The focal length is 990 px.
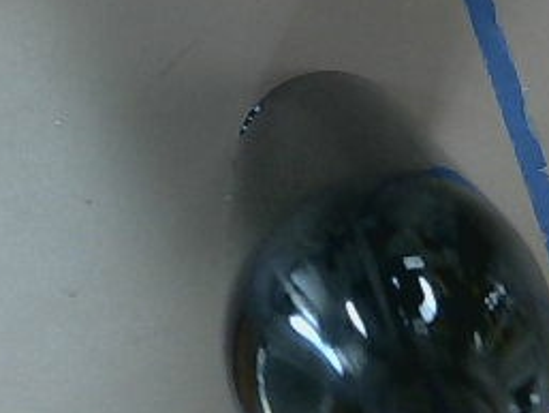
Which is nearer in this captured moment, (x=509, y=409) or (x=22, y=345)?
(x=509, y=409)

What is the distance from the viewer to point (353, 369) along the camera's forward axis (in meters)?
0.188

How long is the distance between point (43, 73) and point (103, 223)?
58 mm

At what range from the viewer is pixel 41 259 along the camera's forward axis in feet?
1.202

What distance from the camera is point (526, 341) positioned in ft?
0.653

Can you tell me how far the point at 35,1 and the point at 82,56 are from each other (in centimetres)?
2.5

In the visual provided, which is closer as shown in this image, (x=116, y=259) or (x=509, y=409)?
(x=509, y=409)

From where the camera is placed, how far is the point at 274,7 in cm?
34.2

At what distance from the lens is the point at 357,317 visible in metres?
0.192

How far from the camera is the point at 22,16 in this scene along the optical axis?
1.113 ft

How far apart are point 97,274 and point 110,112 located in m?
0.061

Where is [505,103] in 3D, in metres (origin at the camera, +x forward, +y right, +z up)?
(0.357, 0.084, 0.037)

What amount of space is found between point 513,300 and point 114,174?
19.2 centimetres

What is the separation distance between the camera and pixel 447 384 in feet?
0.575

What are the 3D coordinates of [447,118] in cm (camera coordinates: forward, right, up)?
(35.7, 6.3, 3.2)

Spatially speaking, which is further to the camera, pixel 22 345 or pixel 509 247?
pixel 22 345

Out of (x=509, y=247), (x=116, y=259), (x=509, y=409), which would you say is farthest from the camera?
(x=116, y=259)

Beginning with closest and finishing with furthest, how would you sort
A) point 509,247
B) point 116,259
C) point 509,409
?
point 509,409
point 509,247
point 116,259

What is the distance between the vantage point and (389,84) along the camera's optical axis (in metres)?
0.352

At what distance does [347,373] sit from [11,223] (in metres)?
0.205

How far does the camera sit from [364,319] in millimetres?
191

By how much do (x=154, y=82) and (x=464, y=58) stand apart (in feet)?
0.364

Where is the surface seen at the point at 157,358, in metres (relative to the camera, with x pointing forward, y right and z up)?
(0.381, -0.044, -0.056)
